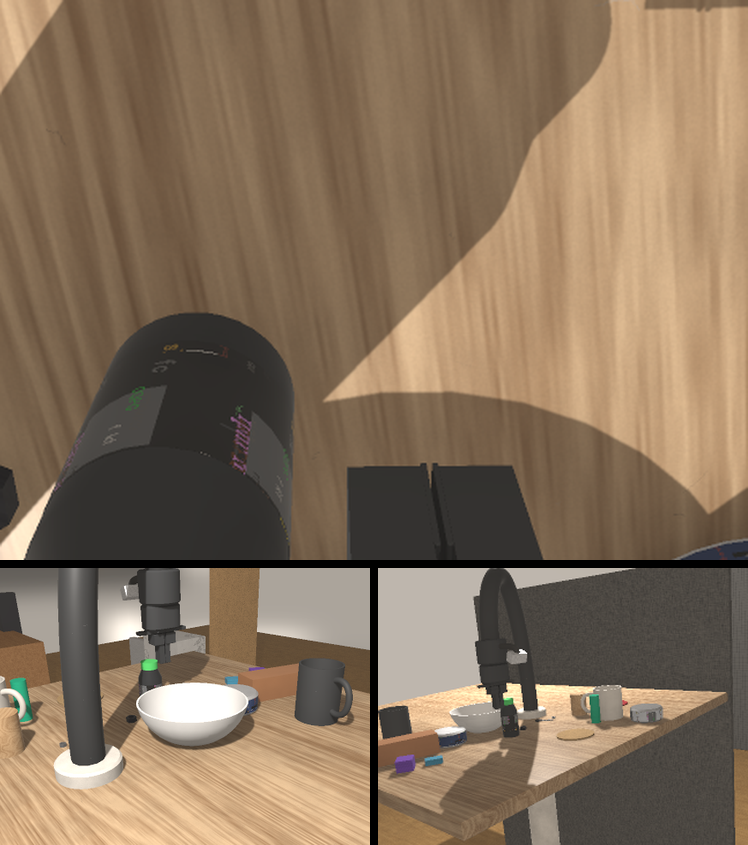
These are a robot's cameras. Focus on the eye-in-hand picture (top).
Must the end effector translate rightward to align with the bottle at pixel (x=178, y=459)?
No
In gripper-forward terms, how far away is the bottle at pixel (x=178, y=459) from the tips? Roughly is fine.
0.02 m
